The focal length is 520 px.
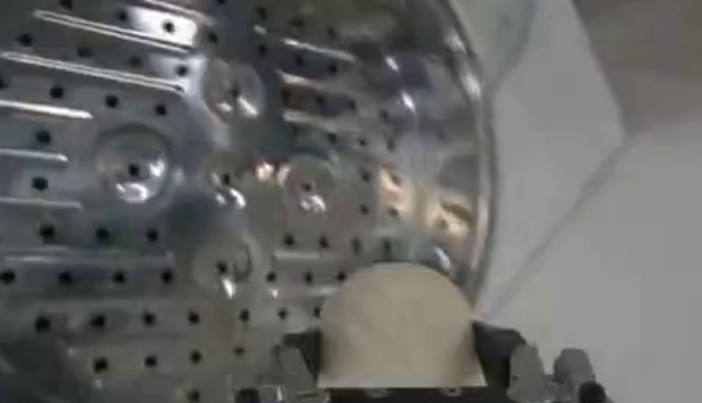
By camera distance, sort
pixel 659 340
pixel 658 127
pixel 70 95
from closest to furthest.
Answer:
pixel 70 95
pixel 659 340
pixel 658 127

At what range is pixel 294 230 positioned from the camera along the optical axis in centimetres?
34.4

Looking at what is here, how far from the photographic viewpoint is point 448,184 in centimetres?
34.6

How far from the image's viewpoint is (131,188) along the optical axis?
0.30 metres

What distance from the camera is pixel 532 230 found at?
0.66 meters

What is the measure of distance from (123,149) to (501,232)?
1.563 ft

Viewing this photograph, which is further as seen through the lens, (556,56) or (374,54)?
(556,56)

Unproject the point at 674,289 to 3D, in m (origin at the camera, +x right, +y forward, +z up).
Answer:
(0.304, 0.467, -0.083)

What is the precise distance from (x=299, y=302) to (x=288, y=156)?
0.315ft

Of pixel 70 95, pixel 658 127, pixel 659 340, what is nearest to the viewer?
pixel 70 95

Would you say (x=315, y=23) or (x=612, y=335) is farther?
(x=612, y=335)

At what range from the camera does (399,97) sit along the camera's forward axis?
0.35 m

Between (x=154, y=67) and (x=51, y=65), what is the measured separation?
2.02 inches

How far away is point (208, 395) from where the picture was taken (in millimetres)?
310

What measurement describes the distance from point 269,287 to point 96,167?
0.12 m

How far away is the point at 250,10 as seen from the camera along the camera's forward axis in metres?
0.32

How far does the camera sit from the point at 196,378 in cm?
30.8

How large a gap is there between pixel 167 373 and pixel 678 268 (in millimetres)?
462

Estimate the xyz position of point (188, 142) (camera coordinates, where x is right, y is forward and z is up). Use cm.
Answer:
(-9.6, 31.3, 3.5)

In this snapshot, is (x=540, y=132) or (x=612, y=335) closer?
(x=612, y=335)

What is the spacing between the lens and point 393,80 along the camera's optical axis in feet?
1.14

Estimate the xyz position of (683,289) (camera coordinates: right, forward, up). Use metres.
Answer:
(0.310, 0.460, -0.082)

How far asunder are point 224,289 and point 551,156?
0.53 metres
